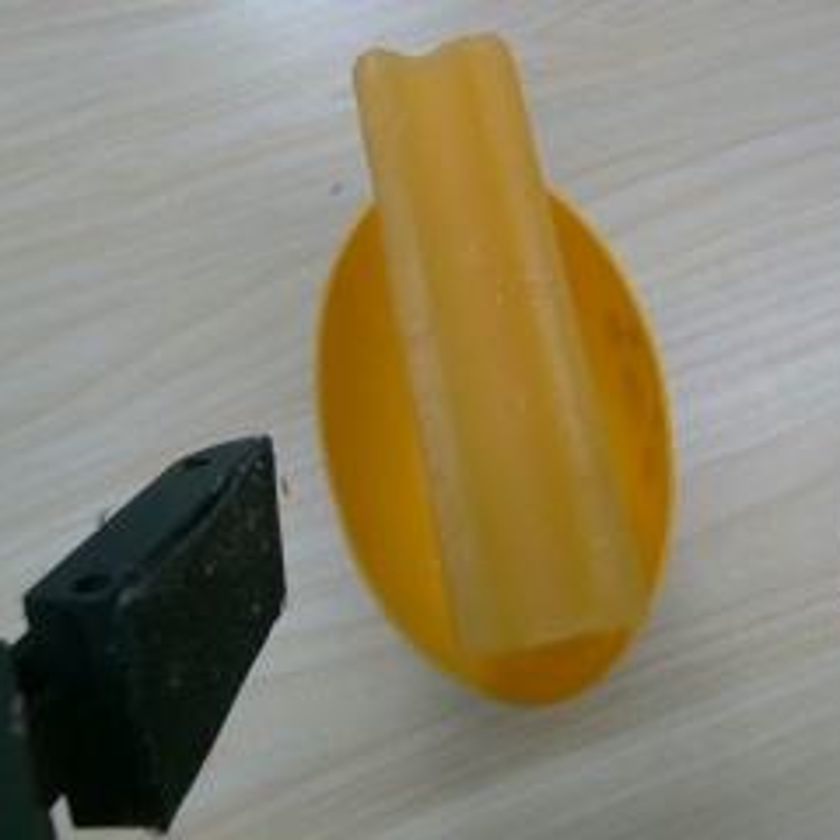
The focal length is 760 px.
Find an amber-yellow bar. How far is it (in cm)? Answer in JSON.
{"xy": [540, 561], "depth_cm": 12.8}
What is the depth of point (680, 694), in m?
0.202
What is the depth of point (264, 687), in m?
0.204
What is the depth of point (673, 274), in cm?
24.1
